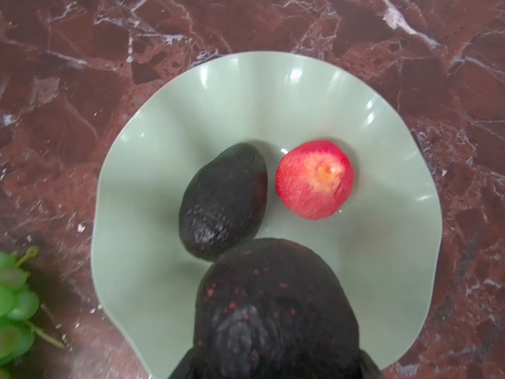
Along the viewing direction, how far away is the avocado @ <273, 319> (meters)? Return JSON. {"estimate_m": 0.076}
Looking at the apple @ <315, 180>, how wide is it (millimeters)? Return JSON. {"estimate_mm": 56}
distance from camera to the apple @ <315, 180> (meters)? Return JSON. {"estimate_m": 0.188}
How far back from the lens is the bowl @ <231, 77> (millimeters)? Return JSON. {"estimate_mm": 199}
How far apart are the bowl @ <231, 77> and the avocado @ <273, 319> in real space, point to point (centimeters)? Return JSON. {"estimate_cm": 17.6}
